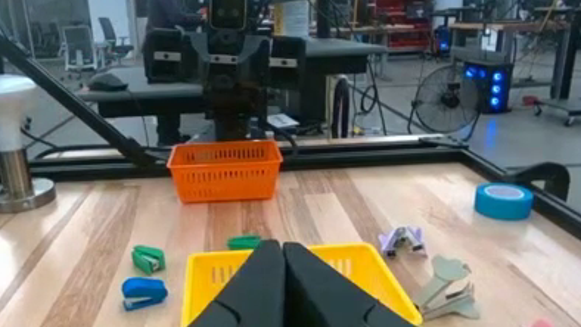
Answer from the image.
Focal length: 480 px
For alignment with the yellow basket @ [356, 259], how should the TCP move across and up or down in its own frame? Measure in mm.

Right by 88 millimetres, down by 145 millimetres

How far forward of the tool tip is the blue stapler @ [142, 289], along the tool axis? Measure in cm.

Approximately 26.3 centimetres

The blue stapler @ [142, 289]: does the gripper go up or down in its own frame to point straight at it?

Down

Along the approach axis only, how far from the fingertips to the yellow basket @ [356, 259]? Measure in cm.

Approximately 25.0 centimetres

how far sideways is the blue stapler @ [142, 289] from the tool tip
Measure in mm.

Left by 93 millimetres

